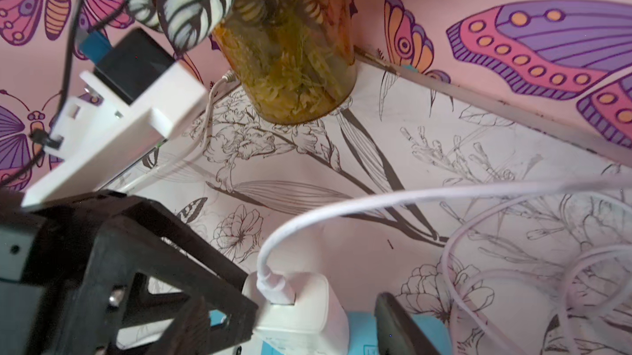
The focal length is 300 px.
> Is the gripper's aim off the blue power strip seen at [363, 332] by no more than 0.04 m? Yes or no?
No.
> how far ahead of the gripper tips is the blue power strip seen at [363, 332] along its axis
~0.049 m.
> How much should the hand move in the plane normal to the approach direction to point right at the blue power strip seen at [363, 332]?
Right: 0.043 m, down: 0.085 m.
